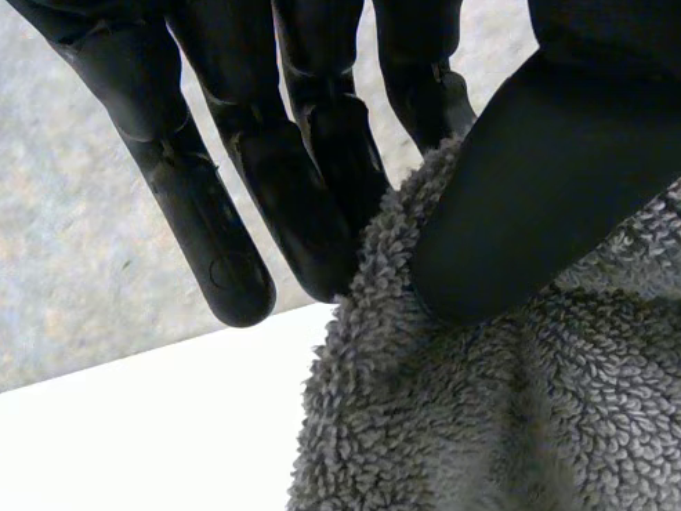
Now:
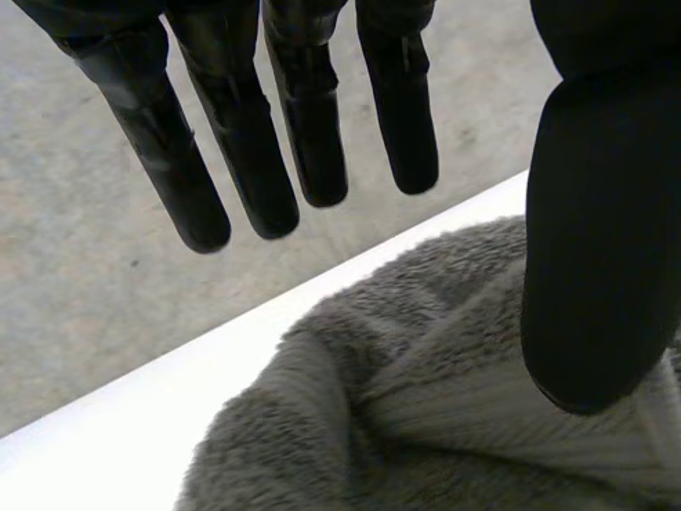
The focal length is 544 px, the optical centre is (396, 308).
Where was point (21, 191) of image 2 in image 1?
[30, 175]
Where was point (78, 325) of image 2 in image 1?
[57, 312]
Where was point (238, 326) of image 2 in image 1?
[213, 344]
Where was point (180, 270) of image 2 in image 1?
[169, 278]
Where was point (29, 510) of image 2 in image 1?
out of view
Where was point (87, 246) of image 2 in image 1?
[84, 240]
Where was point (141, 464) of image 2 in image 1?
[96, 483]
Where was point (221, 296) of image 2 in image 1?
[203, 310]
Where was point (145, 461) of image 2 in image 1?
[101, 481]
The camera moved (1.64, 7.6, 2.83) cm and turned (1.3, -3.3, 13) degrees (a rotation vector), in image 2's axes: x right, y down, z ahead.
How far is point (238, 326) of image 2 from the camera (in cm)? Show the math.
In image 1: (213, 344)
Lens distortion: small
With the camera's turn undone = (213, 344) rotated by (-1.3, 3.3, -13) degrees = (260, 392)
Parallax in y = 392 - 326 = 66 px
Pixels from centre = 392 - 308 = 84 px
Depth = (focal length × move down - pixels from centre × move ahead) / parallax = (544 × 7.6 - 84 × 2.83) / 66 = (4134.4 - 237.72) / 66 = 3896.68 / 66 = 59.0 cm
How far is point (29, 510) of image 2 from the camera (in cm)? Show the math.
In image 1: out of view, so can't triangulate
Depth by eye ≈ 38.9 cm
